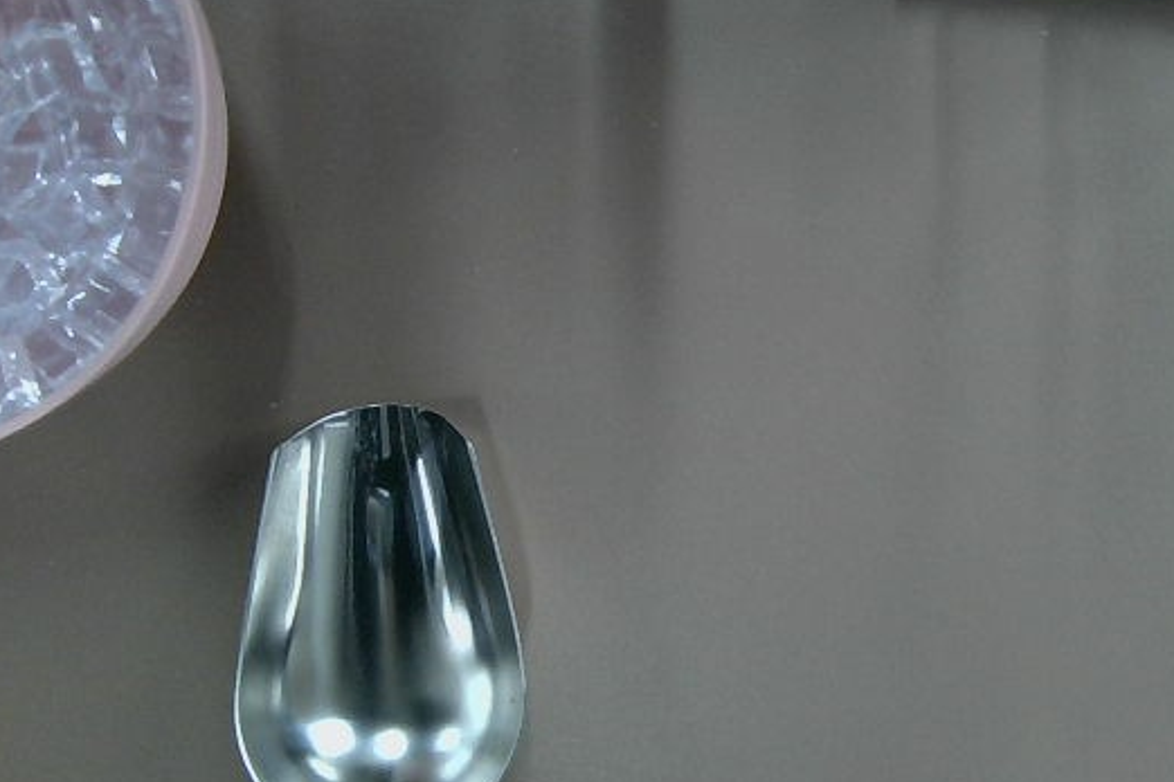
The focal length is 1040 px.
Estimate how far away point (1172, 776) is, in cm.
41.0
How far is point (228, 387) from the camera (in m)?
0.376
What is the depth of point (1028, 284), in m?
0.389
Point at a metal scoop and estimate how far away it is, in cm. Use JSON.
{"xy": [378, 668], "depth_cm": 35.6}
